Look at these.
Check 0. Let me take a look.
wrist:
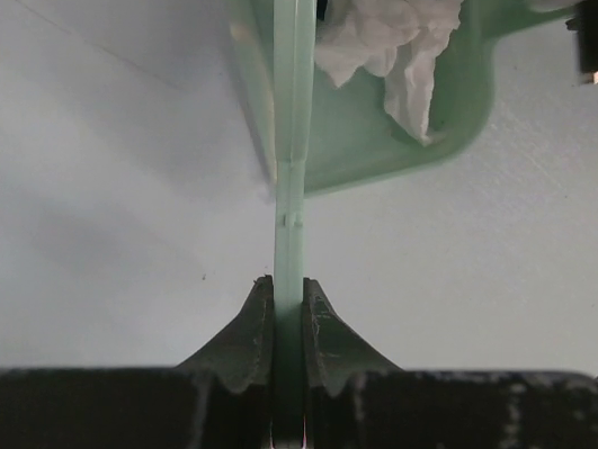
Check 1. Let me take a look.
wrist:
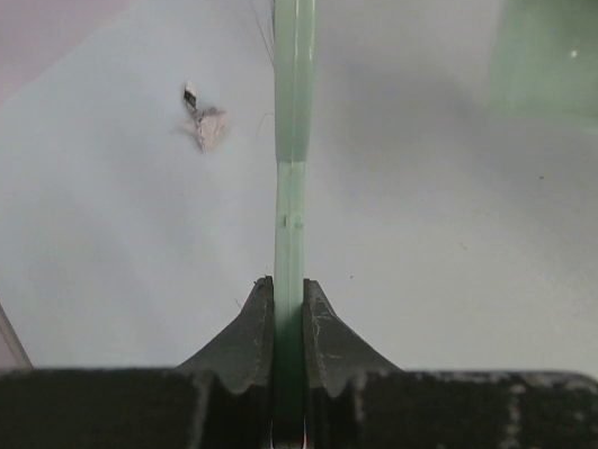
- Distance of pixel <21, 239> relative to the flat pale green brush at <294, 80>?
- 52.2 cm
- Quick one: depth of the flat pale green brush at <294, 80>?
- 11.3 cm
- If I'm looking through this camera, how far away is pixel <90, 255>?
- 50.1 cm
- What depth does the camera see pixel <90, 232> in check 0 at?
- 26.4 cm
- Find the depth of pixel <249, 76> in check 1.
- 50.0 cm
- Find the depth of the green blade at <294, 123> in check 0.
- 11.8 cm
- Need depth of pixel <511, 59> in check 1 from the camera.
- 28.2 cm
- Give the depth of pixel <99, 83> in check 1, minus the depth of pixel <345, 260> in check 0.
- 24.1 cm
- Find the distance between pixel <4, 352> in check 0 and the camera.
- 27.3 cm
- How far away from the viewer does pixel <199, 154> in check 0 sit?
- 26.2 cm
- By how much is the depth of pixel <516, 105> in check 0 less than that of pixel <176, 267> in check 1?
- 21.4 cm
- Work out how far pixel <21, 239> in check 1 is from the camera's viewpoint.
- 51.5 cm
